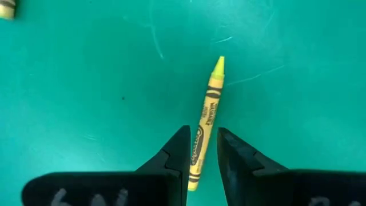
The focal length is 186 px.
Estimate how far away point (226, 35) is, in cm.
10.5
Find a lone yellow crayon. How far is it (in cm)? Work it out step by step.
Location: (207, 115)
Edge pixels: (190, 191), (222, 56)
Span in the image = √((222 − 190)² + (191 − 56)²) = 139 px
Physical span ≈ 9.1 cm
Depth = focal length × physical span ÷ span in the image = 186 × 9.1 ÷ 139 = 12.2 cm
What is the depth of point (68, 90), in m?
0.118
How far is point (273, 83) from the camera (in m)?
0.110
